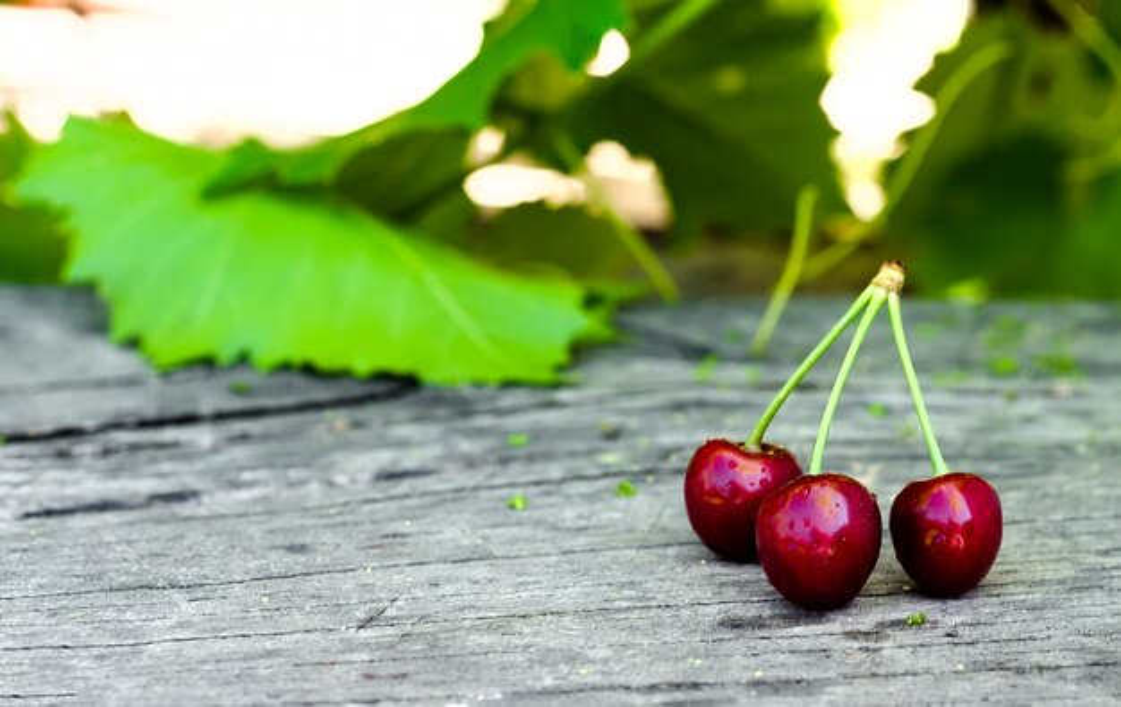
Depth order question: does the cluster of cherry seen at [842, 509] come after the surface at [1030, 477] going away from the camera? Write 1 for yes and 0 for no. 0
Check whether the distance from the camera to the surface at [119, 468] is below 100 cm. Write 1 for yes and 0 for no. 1
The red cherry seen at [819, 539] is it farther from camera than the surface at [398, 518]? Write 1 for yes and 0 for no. 0
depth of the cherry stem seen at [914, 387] 37.3 cm
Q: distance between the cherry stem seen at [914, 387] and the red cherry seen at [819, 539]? 3.6 cm
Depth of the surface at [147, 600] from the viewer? 37.4 cm
